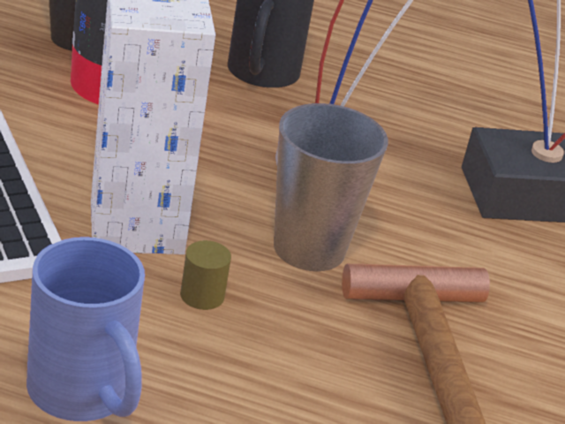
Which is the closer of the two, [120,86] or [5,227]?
[120,86]

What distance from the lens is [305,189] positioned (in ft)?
3.069

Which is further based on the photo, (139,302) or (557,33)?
(557,33)

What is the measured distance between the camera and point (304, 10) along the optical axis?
1172 millimetres

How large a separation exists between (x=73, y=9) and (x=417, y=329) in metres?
0.472

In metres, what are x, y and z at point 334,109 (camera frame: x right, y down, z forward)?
(0.040, -0.079, 0.979)

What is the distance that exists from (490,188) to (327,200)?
0.624 ft

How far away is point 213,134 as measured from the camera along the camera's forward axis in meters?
1.124

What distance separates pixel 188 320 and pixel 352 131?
19.8 cm

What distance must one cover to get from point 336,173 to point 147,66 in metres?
0.157

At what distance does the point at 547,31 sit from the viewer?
140.5 centimetres

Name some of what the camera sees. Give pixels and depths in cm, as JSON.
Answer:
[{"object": "hammer", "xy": [429, 321], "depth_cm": 92.0}, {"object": "cylinder", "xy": [205, 275], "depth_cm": 91.0}]

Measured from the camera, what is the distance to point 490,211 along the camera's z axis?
1.077 meters

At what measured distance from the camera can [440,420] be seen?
2.864 ft

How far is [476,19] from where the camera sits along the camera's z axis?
140.0cm

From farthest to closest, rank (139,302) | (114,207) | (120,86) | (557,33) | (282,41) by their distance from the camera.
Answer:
(282,41) → (557,33) → (114,207) → (120,86) → (139,302)

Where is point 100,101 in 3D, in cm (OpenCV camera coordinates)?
(-13.6, -8.3, 94.8)

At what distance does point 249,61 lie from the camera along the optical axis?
1.158m
